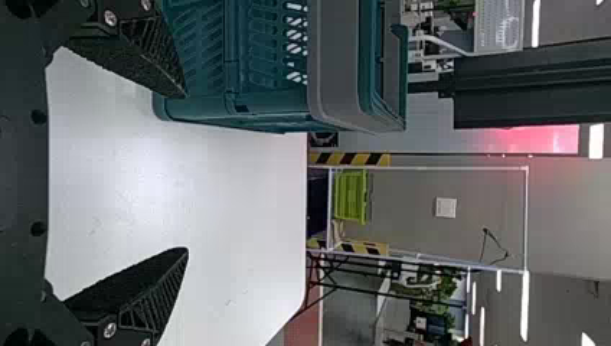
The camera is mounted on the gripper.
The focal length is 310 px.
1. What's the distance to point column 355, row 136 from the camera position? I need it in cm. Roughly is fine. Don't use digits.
Two hundred thirty-three centimetres
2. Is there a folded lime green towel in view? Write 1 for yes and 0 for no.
0
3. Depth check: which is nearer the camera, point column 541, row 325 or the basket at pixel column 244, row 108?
The basket at pixel column 244, row 108
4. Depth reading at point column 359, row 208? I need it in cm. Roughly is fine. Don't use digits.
One hundred ninety-four centimetres
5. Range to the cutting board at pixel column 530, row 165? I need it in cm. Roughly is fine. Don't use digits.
Can't see any cutting board
